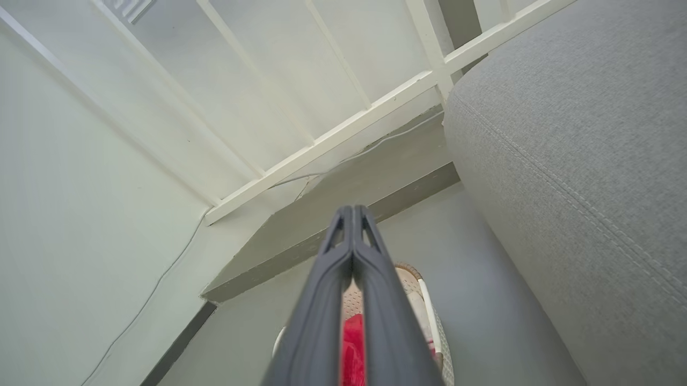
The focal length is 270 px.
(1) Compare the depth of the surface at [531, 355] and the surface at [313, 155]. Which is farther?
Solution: the surface at [313, 155]
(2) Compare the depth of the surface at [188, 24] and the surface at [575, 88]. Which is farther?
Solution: the surface at [188, 24]
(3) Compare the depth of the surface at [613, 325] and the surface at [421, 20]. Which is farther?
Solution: the surface at [421, 20]
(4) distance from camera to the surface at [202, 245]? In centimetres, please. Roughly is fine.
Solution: 91 centimeters
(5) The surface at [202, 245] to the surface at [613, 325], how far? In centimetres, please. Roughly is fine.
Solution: 100 centimeters
